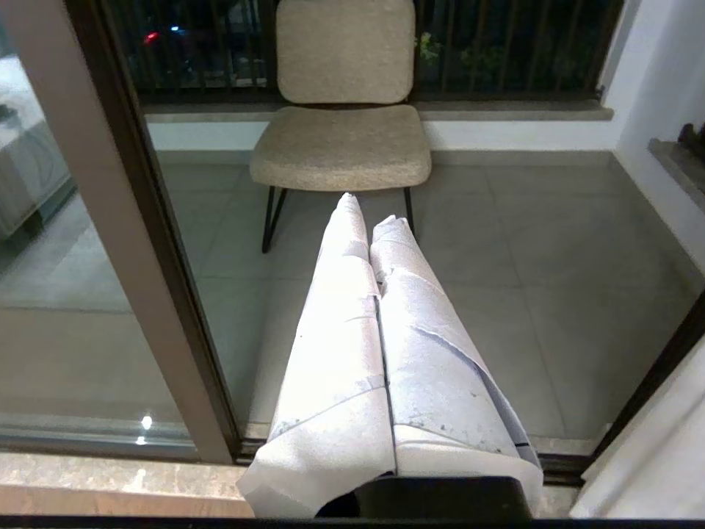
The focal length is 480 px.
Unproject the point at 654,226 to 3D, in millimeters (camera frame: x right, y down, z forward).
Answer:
(1168, -144, 1885)

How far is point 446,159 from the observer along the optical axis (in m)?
2.305

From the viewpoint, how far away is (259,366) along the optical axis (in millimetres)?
1477

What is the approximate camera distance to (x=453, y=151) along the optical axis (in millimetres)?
2308

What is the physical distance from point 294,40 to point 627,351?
1576mm

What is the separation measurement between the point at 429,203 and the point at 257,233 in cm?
73.7

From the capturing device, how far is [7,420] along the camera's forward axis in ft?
3.799

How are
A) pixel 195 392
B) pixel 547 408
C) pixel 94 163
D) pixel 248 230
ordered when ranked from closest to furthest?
pixel 94 163
pixel 195 392
pixel 547 408
pixel 248 230

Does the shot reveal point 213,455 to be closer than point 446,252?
Yes

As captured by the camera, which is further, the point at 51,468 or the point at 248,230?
the point at 248,230

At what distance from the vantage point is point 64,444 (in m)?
1.166

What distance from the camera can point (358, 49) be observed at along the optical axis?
1830mm

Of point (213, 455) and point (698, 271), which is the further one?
point (698, 271)

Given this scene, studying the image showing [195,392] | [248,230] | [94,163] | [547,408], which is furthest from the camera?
[248,230]

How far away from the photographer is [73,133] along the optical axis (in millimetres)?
565

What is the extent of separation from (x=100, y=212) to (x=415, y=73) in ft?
5.916

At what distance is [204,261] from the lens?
6.015 feet

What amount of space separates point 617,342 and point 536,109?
3.594ft

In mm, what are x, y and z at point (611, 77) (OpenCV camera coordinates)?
(1087, -784, 2052)

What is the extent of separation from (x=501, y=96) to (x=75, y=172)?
78.15 inches

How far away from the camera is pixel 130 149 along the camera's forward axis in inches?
24.12

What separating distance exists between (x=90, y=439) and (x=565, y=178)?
206.3 cm

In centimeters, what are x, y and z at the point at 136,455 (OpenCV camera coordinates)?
(-55.1, 49.0, 117.7)
